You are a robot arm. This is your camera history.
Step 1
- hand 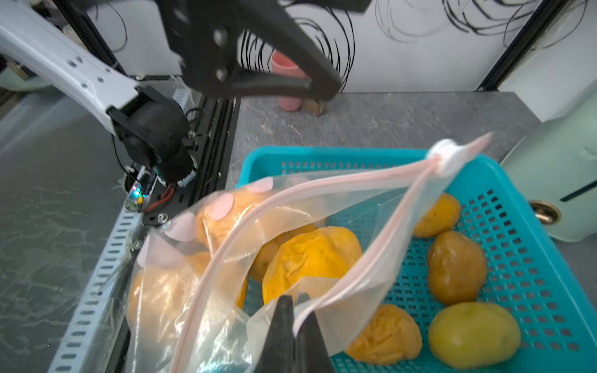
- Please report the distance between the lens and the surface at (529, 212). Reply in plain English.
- The z-distance from the camera to the surface at (529, 212) is 24.2 centimetres.
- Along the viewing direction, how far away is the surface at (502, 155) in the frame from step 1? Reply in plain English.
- The surface at (502, 155) in the frame from step 1 appears at a camera distance of 42.6 centimetres.
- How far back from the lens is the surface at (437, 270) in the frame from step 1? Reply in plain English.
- The surface at (437, 270) in the frame from step 1 has a depth from the camera of 27.0 centimetres.
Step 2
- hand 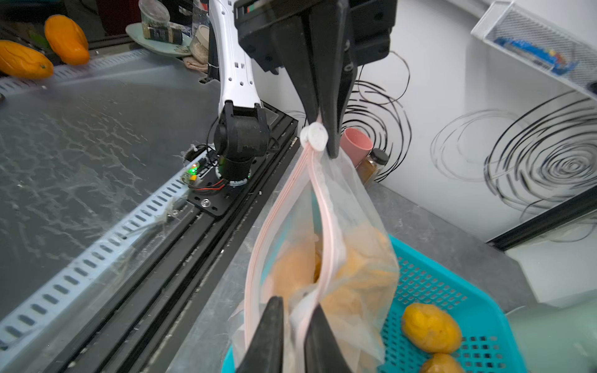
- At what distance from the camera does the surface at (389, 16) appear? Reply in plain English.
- Seen from the camera, the surface at (389, 16) lies at a depth of 13.4 centimetres.
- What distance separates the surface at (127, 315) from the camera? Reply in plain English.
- By my estimate, the surface at (127, 315) is 25.6 centimetres from the camera.
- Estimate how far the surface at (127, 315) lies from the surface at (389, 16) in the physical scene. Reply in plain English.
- In the real scene, the surface at (389, 16) and the surface at (127, 315) are separated by 38.5 centimetres, point to point.
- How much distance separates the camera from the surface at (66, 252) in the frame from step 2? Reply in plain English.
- By my estimate, the surface at (66, 252) in the frame from step 2 is 27.0 centimetres from the camera.
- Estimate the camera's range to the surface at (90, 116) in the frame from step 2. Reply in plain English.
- The surface at (90, 116) in the frame from step 2 sits 41.2 centimetres from the camera.
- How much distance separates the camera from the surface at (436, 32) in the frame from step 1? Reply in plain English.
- Along the camera's viewing axis, the surface at (436, 32) in the frame from step 1 is 49.4 centimetres out.
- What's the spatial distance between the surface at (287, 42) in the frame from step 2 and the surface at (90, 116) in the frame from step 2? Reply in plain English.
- Measured in 3D, the distance from the surface at (287, 42) in the frame from step 2 to the surface at (90, 116) in the frame from step 2 is 49.8 centimetres.
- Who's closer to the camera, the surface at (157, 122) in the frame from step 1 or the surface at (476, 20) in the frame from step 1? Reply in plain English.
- Comparing the surface at (157, 122) in the frame from step 1 with the surface at (476, 20) in the frame from step 1, the nearer to the camera is the surface at (157, 122) in the frame from step 1.
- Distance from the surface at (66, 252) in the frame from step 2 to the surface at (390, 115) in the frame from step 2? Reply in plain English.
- The surface at (390, 115) in the frame from step 2 and the surface at (66, 252) in the frame from step 2 are 68.2 centimetres apart.
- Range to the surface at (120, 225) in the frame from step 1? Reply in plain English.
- Looking through the camera, the surface at (120, 225) in the frame from step 1 is about 34.6 centimetres away.
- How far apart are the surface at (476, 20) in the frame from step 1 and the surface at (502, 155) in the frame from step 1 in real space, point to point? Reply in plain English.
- The actual distance between the surface at (476, 20) in the frame from step 1 and the surface at (502, 155) in the frame from step 1 is close to 29.9 centimetres.
